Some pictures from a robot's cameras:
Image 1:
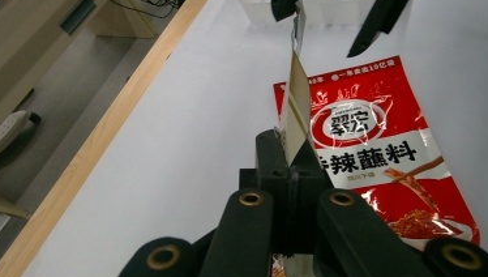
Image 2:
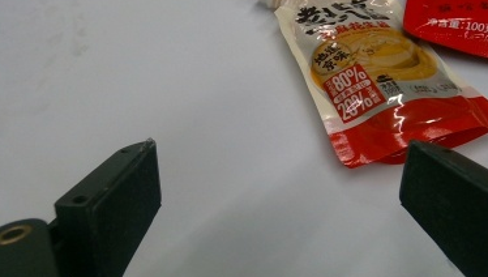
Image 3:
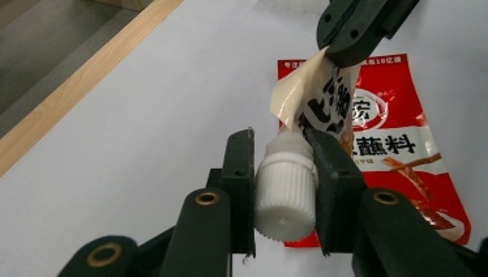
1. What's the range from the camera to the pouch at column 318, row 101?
about 12.0 cm
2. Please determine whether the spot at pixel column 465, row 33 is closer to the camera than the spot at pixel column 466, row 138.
nope
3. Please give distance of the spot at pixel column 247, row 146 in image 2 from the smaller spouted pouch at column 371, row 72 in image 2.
about 7.9 cm
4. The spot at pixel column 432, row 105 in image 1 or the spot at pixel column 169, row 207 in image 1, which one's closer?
the spot at pixel column 432, row 105 in image 1
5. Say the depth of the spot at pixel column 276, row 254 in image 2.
about 12.8 cm
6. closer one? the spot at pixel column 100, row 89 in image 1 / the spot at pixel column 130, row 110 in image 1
the spot at pixel column 130, row 110 in image 1
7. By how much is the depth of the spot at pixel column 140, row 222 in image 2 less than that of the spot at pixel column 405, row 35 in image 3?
29.4 cm
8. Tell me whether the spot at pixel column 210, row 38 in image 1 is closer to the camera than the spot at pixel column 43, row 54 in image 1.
yep
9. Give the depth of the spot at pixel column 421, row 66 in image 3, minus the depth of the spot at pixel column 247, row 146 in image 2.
18.1 cm
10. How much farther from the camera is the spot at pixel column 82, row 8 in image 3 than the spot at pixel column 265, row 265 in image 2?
160.2 cm
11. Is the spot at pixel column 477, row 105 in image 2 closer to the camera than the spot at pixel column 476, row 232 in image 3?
yep
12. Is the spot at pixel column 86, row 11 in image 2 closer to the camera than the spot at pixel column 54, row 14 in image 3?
yep
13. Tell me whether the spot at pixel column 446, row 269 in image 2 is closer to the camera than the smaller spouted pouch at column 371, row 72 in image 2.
yep
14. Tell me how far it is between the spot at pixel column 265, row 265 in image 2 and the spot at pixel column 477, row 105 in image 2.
about 13.5 cm
